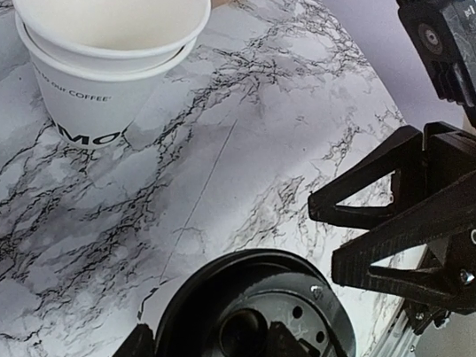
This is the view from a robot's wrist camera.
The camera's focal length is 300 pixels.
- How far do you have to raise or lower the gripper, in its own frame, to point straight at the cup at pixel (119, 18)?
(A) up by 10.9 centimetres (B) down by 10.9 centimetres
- (A)
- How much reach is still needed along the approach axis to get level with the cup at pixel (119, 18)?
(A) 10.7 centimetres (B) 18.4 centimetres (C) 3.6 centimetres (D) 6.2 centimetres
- (A)
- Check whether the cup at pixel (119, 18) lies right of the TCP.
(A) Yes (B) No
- (B)
